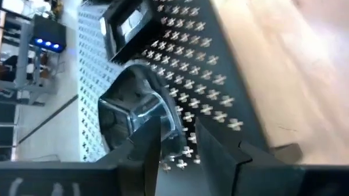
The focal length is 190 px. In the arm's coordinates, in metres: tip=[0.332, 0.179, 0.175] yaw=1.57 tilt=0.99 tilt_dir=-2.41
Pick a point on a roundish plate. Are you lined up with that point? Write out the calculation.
Roundish plate: pixel (131, 112)
Where the gripper would land if lowered vertically: (274, 141)
Offset right in the image ~ -0.043 m
Offset up in the image ~ 0.014 m
Image right, in the arm's axes = (cos(yaw), sin(yaw)) = (cos(1.57), sin(1.57)) = (0.001, 1.000)
Image up, in the arm's axes = (-sin(yaw), cos(yaw)) = (-1.000, 0.001)
Move = offset right * image right + offset up * image up = -0.043 * (0.001, 1.000) + 0.014 * (-1.000, 0.001) = (-0.014, -0.043) m
Goal = tip + move = (0.332, 0.179) + (-0.014, -0.043) = (0.318, 0.136) m
Distance to move = sqrt((-0.014)**2 + (-0.043)**2) = 0.045 m
Lined up (within 0.02 m)? 0.045 >= 0.02, so no
